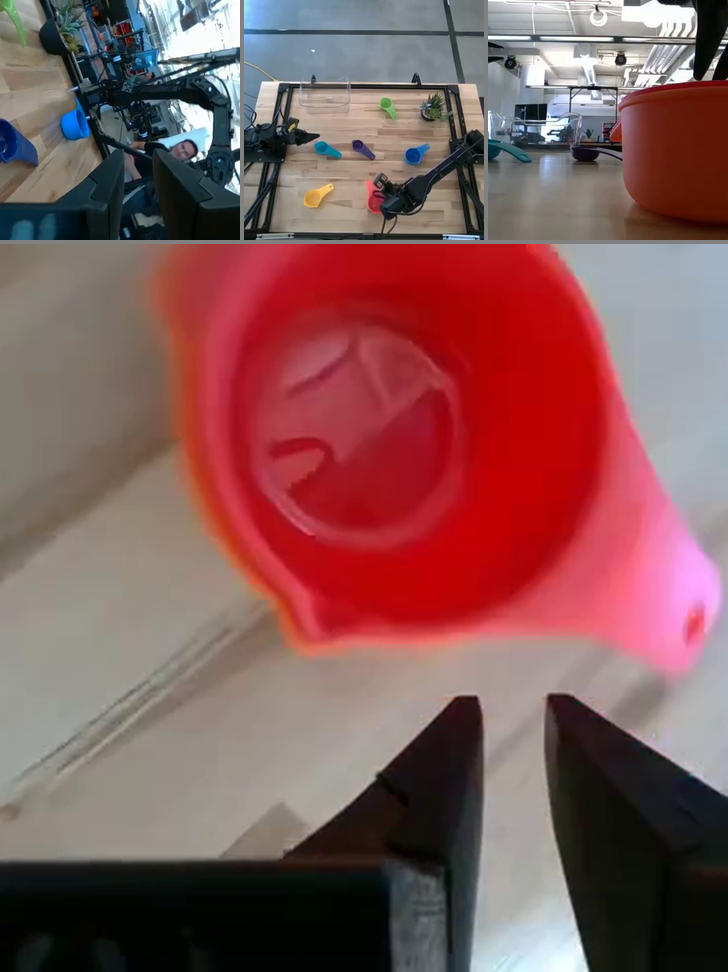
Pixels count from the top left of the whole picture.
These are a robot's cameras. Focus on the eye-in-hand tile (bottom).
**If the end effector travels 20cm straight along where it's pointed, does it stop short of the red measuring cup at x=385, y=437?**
No.

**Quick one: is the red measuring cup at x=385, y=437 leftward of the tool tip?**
Yes.

